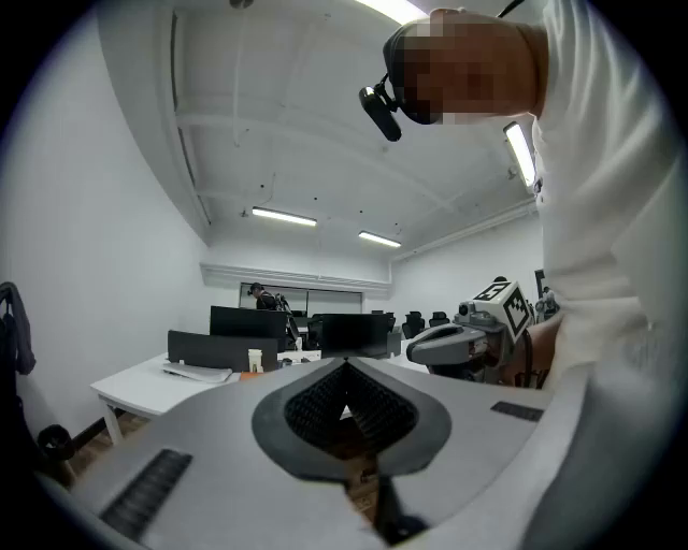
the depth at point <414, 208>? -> Approximately 3.45m.
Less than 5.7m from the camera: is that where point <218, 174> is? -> Yep
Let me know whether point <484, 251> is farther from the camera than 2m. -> Yep
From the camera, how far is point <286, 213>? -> The depth is 2.84m.
